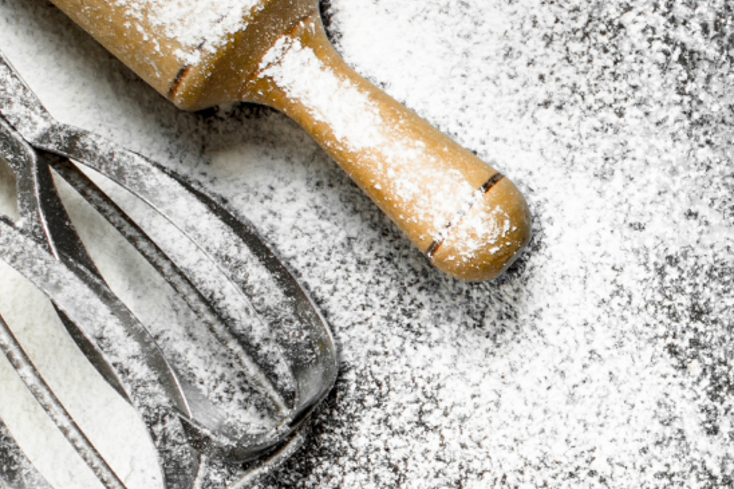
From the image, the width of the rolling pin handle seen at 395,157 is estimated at 0.018 meters.
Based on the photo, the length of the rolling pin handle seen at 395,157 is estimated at 0.061 meters.
